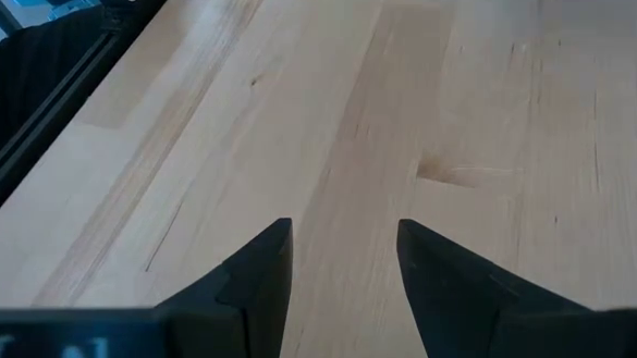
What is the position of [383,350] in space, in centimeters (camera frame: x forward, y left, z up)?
(13.5, -2.5, -6.6)

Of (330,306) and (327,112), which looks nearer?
(330,306)

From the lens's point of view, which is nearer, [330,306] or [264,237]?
[264,237]

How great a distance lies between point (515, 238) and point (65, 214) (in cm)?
23.3

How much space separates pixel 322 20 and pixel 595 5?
0.162 metres

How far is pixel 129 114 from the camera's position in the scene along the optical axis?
233 mm

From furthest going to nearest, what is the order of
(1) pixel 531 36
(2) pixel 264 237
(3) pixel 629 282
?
(1) pixel 531 36 → (3) pixel 629 282 → (2) pixel 264 237

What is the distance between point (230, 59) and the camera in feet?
0.793

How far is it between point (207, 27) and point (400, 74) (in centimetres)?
15.4

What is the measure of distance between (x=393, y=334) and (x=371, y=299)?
0.051 feet

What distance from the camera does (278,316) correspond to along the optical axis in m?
0.081

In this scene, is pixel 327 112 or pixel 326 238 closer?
pixel 326 238

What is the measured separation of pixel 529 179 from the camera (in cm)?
15.9

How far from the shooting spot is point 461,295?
70mm

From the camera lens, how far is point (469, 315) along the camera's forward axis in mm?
67

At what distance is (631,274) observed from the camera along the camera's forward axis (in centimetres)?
13.3

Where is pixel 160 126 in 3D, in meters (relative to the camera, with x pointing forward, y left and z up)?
(0.221, 0.099, 0.033)

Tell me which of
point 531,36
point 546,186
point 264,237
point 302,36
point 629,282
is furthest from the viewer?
point 302,36

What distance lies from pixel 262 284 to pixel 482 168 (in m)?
0.135

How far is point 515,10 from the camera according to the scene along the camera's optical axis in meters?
0.214

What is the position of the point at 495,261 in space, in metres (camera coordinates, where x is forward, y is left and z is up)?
(0.144, -0.072, -0.034)

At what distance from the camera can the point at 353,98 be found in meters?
0.202

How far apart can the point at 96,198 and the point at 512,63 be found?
246 millimetres
